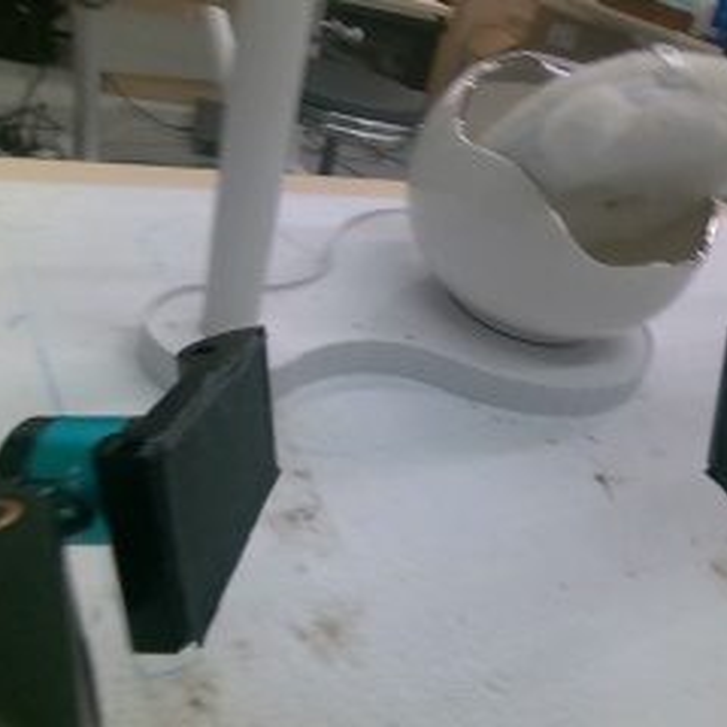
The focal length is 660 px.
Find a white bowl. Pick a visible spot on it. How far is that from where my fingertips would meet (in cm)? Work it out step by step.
Where the fingertips would meet: pixel (492, 407), depth: about 11.4 cm
White bowl: pixel (522, 274), depth: about 25.4 cm
Forward = object depth - fingertip depth = 25.4 - 11.4 = 14.0 cm
Right of the fingertips: about 2.3 cm
Down from the fingertips: about -4.2 cm
Distance = sqrt(forward^2 + right^2 + down^2) = sqrt(14.0^2 + 2.3^2 + (-4.2)^2) = 14.8 cm
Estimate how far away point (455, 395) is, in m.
0.271
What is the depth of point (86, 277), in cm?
26.2
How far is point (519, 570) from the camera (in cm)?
20.4
